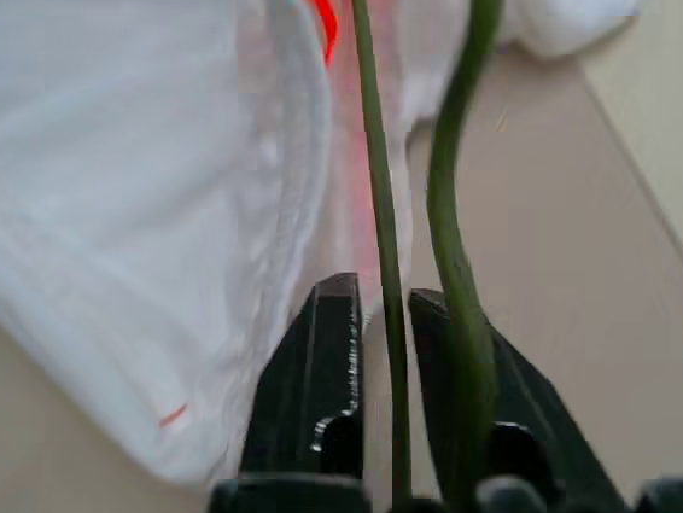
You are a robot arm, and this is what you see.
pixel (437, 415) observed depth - 7.5 centimetres
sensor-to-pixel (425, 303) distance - 8.5 centimetres
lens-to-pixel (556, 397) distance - 6.7 centimetres
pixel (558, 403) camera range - 6.6 centimetres
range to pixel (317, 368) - 6.7 centimetres
